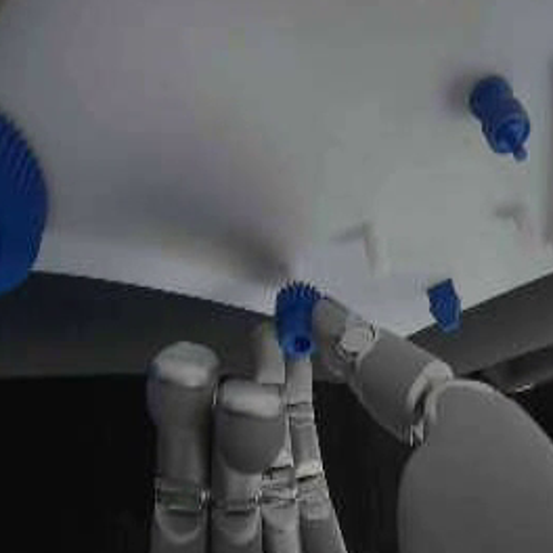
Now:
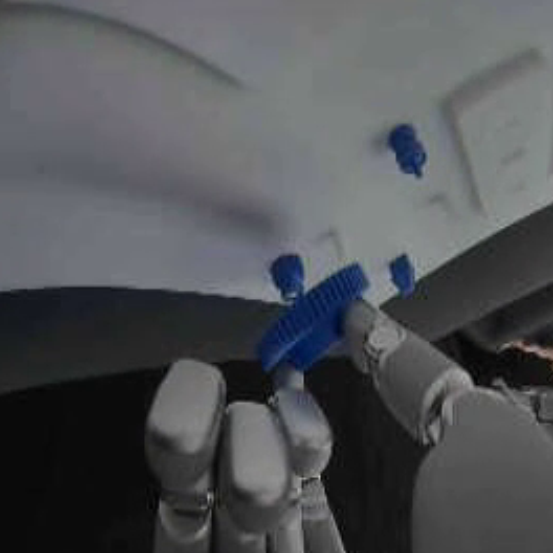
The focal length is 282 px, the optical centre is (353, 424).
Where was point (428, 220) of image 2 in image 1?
[491, 240]
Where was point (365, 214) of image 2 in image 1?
[416, 212]
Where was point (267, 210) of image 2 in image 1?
[271, 174]
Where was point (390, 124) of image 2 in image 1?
[482, 70]
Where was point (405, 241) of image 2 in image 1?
[454, 263]
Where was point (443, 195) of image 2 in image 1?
[517, 208]
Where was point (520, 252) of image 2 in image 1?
out of view
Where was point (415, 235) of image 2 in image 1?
[470, 257]
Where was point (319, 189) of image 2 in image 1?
[356, 154]
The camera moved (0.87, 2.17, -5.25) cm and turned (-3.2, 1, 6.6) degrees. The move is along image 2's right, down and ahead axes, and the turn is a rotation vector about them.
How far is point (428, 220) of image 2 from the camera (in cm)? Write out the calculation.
Same point in image 1: (491, 240)
Lens distortion: too large to triangulate
Depth by eye ≈ 18.1 cm
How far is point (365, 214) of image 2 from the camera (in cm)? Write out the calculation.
Same point in image 1: (416, 212)
Lens distortion: too large to triangulate
Depth by eye ≈ 15.5 cm
